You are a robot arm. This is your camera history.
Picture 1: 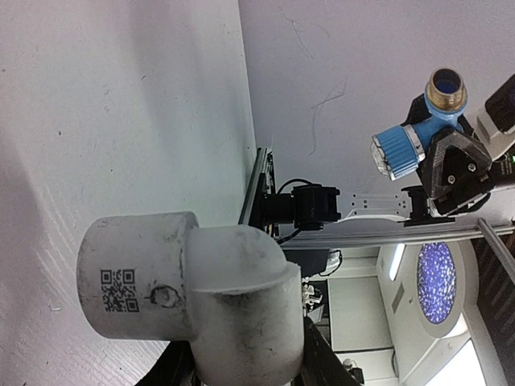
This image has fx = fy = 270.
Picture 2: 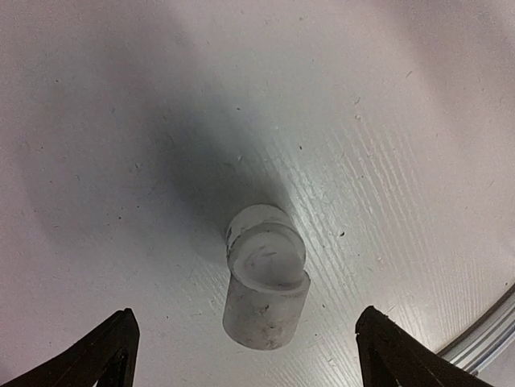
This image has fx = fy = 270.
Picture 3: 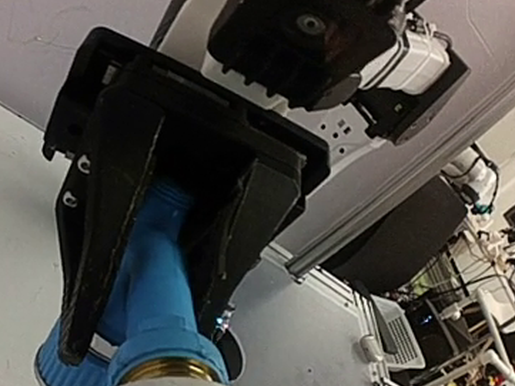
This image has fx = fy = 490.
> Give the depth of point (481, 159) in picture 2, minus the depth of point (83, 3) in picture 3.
-17.6 inches
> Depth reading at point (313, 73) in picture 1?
22.3 inches
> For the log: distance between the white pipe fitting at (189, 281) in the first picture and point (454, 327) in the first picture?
133.1 inches
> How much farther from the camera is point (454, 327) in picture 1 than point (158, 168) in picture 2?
78.8 inches
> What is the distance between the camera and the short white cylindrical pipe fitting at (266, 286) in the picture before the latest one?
3.9 inches
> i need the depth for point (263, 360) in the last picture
27.3 inches
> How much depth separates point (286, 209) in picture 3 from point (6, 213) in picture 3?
14.5 inches
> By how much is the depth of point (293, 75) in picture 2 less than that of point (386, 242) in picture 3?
57.7 inches
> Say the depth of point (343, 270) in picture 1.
231.9 inches
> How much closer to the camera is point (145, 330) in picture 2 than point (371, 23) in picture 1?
13.0 inches
